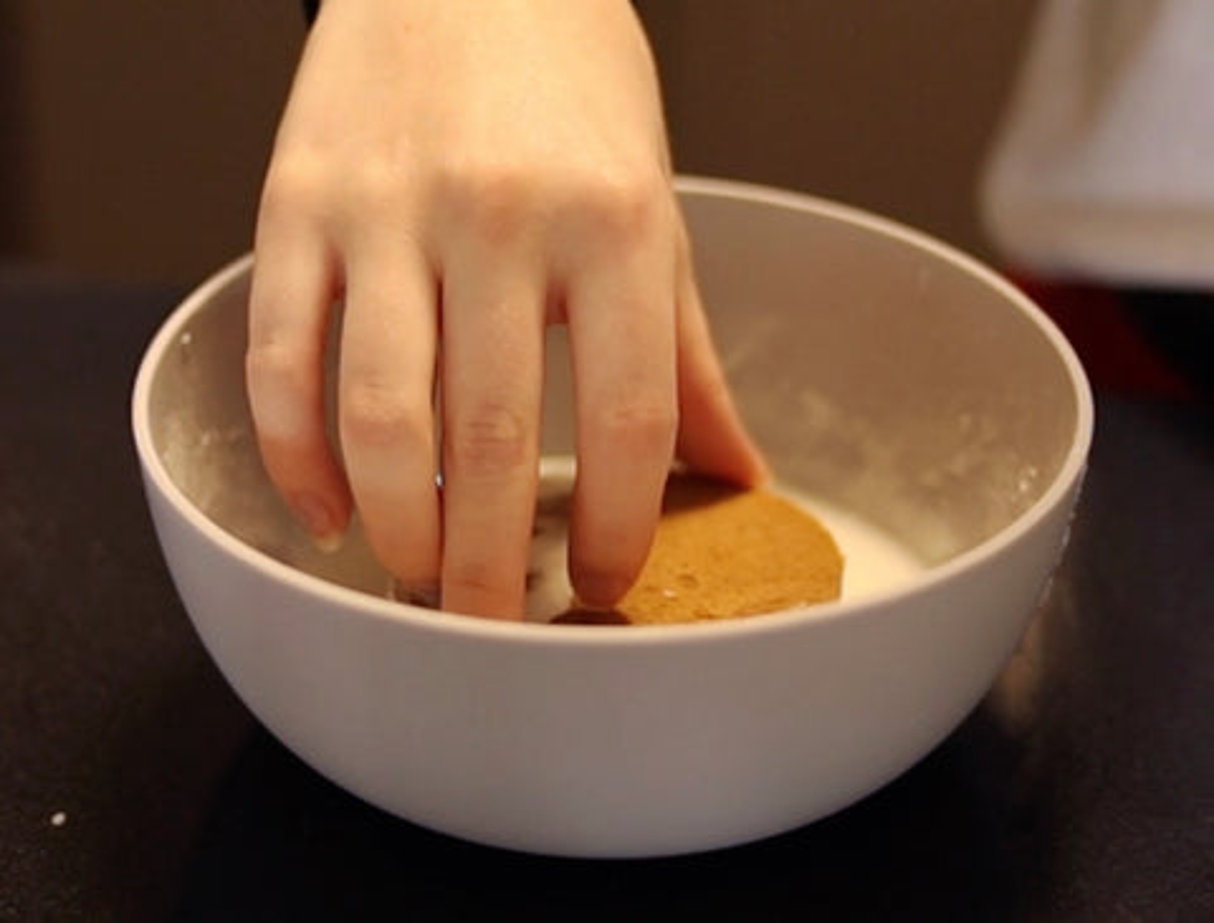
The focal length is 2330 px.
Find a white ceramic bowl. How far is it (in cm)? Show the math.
Pixel: (666, 704)
Edges: (226, 673), (1083, 453)
Size in the image = sqrt((1083 - 226)^2 + (673 - 453)^2) = 885 px
Real size: about 15.2 cm
Distance from the camera = focal length * real size / size in the image = 2330 * 15.2 / 885 = 40.0 cm
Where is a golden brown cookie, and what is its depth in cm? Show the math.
Pixel: (727, 560)
Edges: (557, 620), (830, 537)
Size in the image = sqrt((830 - 557)^2 + (620 - 537)^2) = 285 px
Real size: about 5.8 cm
Distance from the camera = focal length * real size / size in the image = 2330 * 5.8 / 285 = 47.4 cm
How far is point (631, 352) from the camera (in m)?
0.407
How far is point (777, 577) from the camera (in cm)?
46.2
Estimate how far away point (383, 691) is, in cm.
38.2
